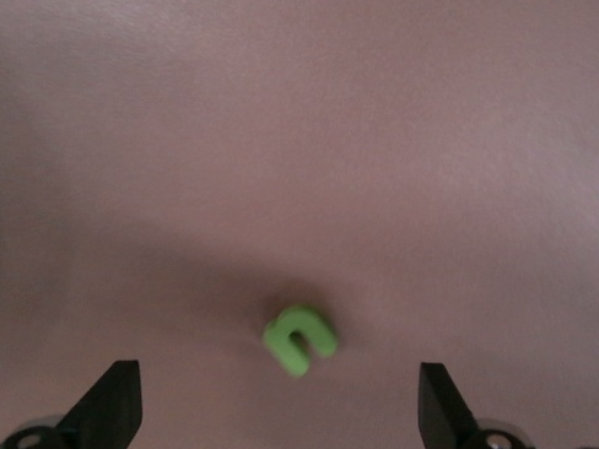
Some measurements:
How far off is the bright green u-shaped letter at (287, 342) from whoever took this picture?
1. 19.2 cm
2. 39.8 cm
1
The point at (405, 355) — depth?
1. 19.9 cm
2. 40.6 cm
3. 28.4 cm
1
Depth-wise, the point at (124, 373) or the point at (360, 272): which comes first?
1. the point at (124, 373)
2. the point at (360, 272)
1
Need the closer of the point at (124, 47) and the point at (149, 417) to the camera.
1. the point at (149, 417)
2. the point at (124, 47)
2
